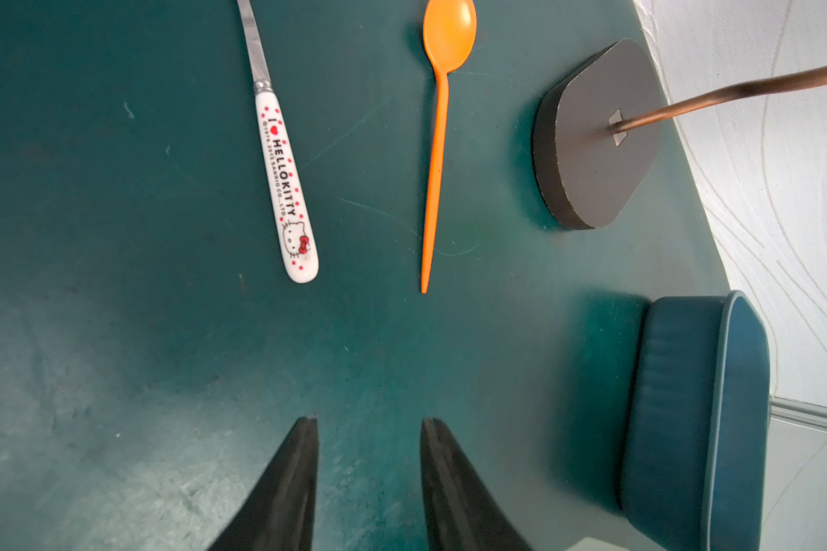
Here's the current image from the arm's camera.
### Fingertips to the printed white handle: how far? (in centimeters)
The printed white handle is 9.5 cm away.

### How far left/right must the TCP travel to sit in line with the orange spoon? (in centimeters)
That's 4.7 cm right.

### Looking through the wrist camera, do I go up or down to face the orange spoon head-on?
Shift up.

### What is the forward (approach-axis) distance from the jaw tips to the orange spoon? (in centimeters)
16.8 cm or so.

